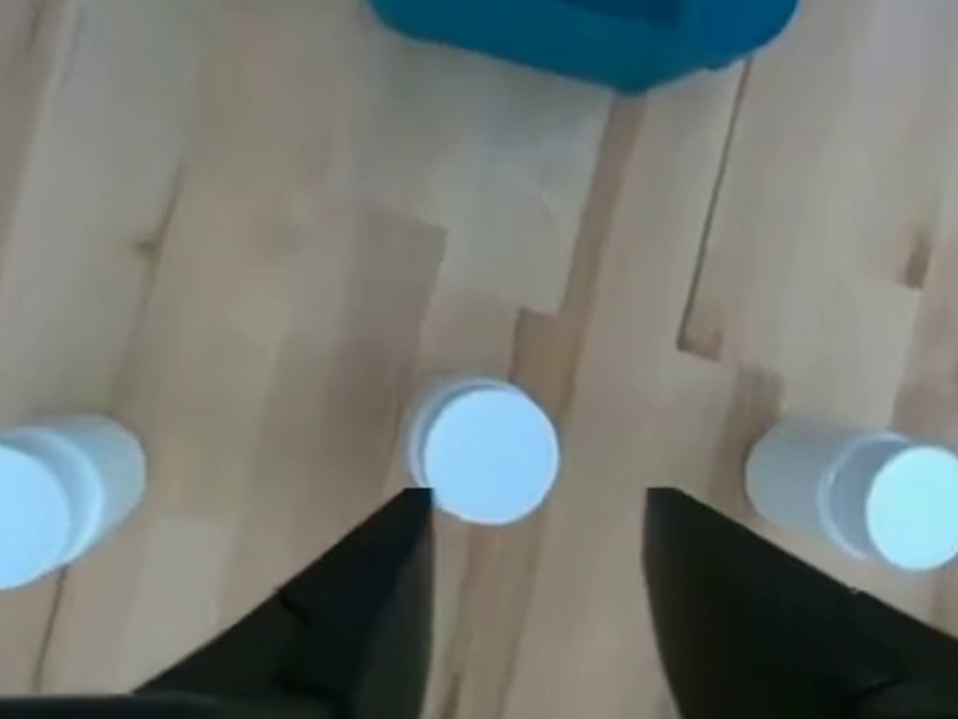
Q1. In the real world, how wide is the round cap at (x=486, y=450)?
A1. ~3.5 centimetres

